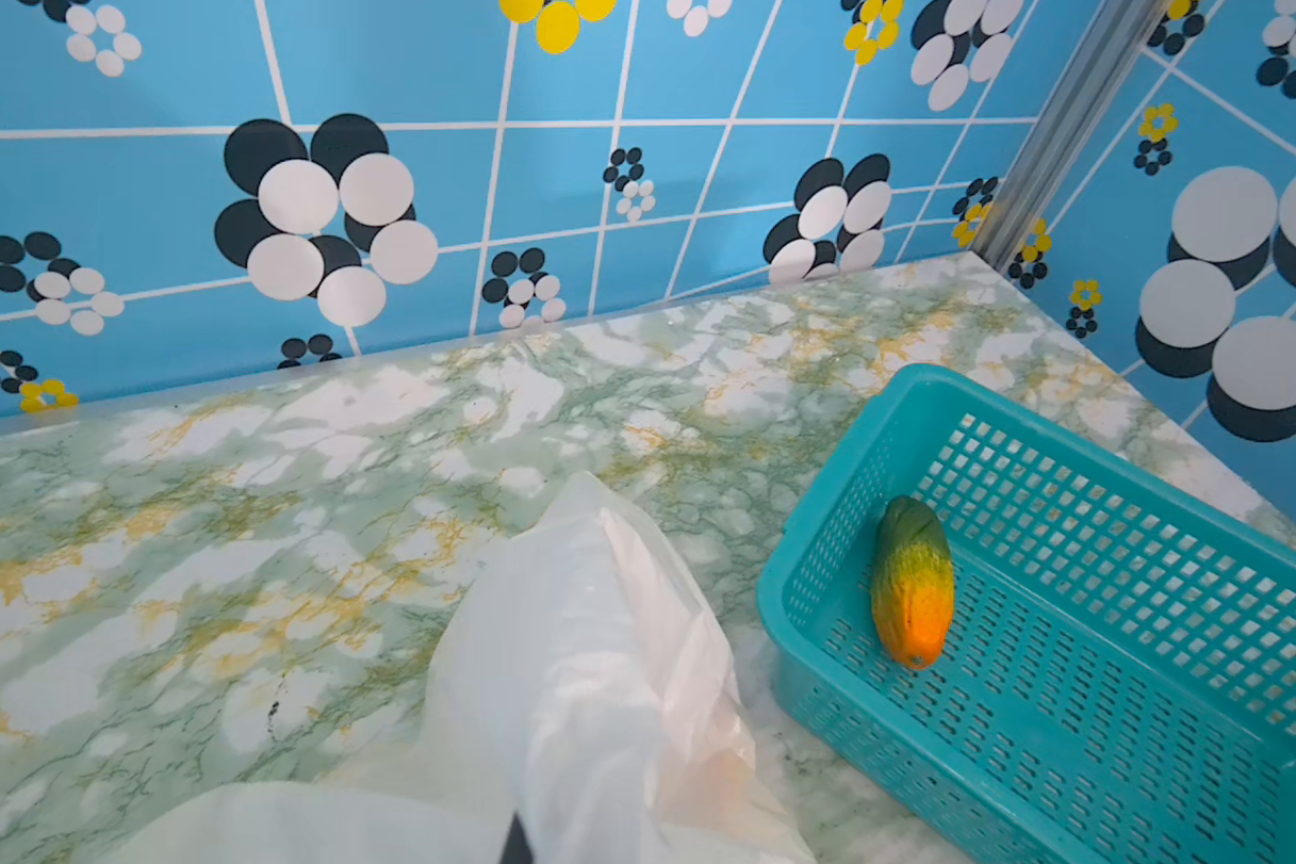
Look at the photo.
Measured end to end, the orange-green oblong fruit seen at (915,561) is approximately 0.11 metres.
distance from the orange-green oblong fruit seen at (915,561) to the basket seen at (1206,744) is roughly 0.20 metres
